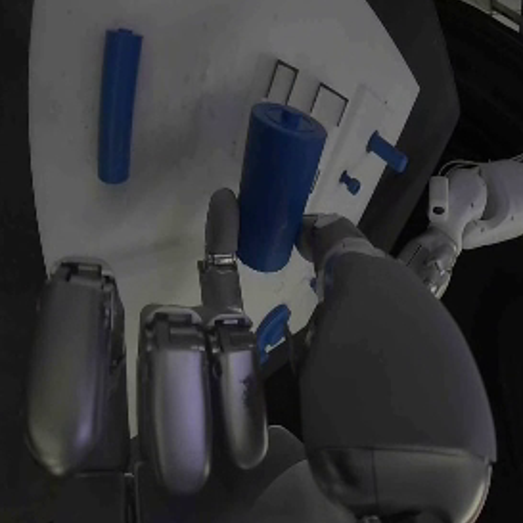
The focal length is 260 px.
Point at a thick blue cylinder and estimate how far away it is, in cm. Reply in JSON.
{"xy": [123, 50], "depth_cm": 7.1}
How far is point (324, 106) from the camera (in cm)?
15.5
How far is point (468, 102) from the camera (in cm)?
90.6
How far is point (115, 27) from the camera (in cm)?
7.2
